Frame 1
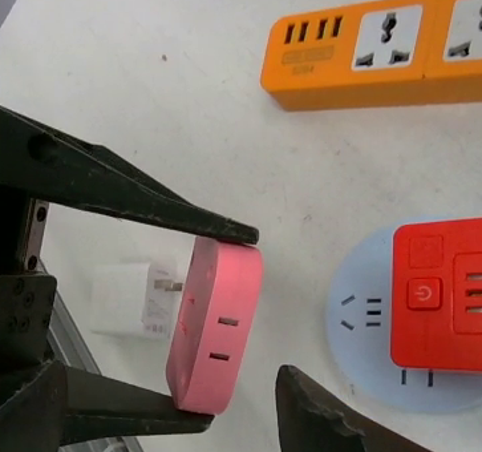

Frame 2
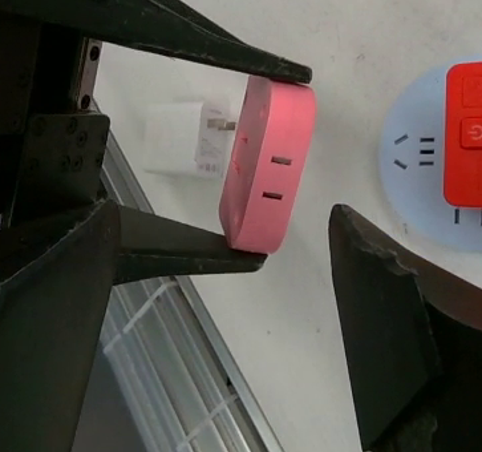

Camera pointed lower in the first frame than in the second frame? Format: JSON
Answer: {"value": "no"}
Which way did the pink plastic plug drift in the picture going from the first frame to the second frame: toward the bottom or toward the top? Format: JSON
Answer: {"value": "toward the top"}
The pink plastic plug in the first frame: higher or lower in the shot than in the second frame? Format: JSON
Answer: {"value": "lower"}
